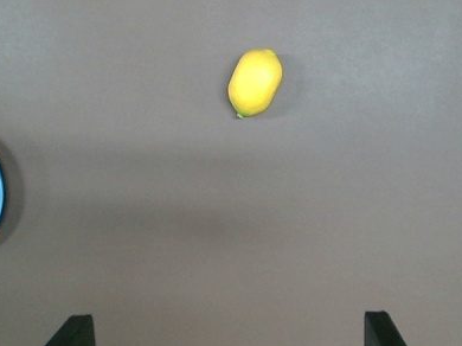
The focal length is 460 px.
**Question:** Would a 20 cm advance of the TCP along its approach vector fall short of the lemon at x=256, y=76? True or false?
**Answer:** true

